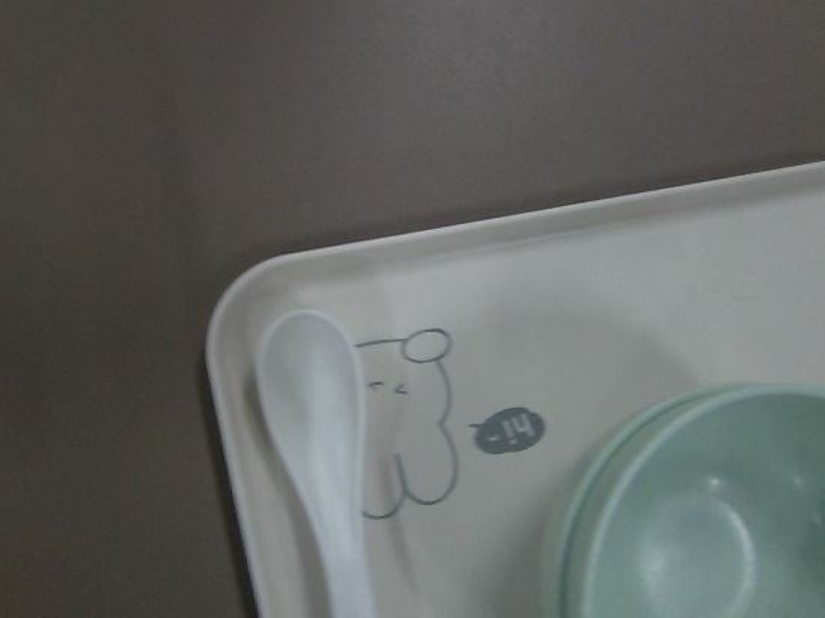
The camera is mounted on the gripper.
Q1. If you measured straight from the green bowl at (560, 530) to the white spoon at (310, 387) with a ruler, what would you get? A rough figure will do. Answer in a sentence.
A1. The estimated distance from the white spoon at (310, 387) to the green bowl at (560, 530) is 9 cm.

